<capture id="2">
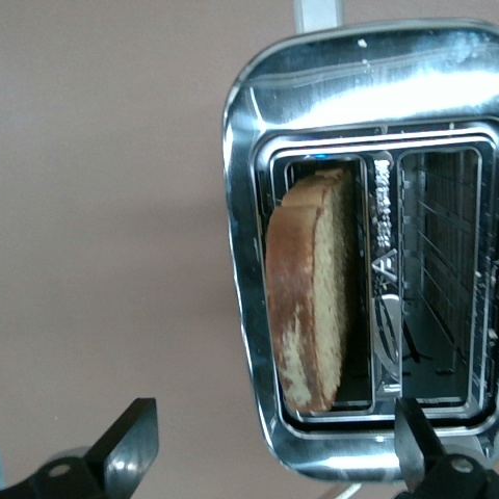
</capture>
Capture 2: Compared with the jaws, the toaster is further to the right in the image.
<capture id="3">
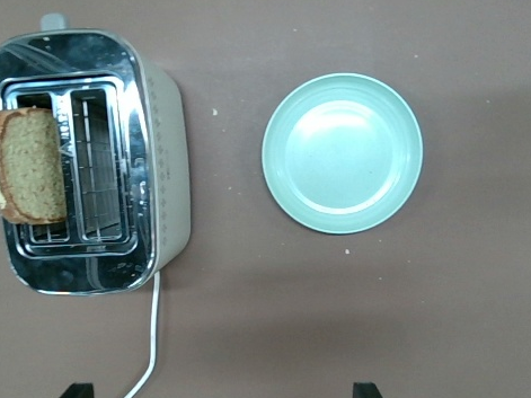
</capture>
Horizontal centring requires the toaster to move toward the right.
